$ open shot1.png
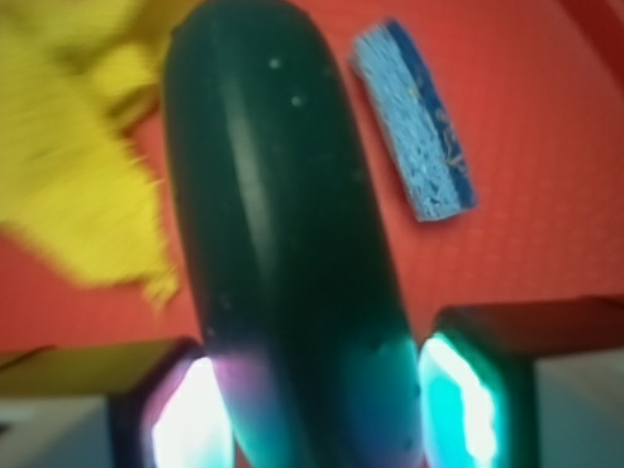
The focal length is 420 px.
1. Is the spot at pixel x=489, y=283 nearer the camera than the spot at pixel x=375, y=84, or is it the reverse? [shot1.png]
spot at pixel x=375, y=84
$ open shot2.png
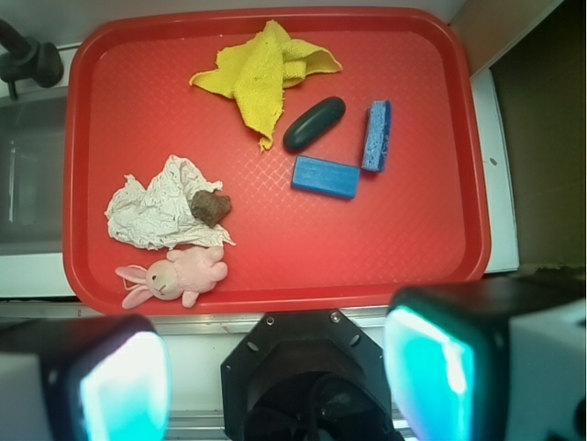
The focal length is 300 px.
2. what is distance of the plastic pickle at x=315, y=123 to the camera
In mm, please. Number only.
285
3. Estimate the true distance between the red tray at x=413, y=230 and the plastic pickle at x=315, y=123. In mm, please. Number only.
141
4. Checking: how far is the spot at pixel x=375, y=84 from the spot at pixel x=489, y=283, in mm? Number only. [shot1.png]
86
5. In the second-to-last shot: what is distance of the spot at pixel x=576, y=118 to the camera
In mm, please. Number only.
158
